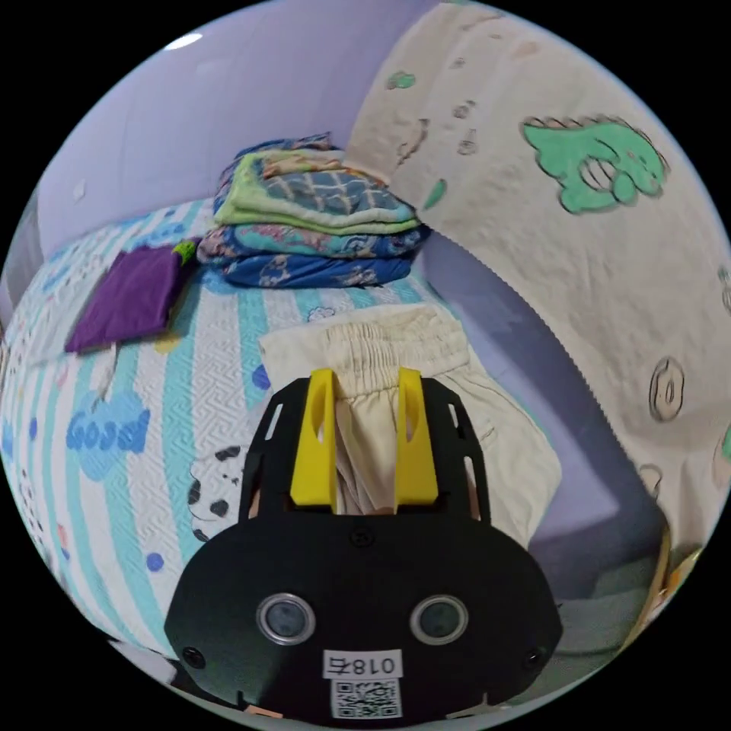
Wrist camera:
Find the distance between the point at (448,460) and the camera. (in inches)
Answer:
around 2.7 inches
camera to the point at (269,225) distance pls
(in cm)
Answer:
around 32.4 centimetres
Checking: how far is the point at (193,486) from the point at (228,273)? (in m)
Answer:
around 0.371 metres
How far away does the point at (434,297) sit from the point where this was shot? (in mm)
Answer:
around 506 millimetres
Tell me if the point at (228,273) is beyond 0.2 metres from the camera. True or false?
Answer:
true
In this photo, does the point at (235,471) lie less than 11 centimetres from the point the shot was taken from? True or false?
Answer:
false
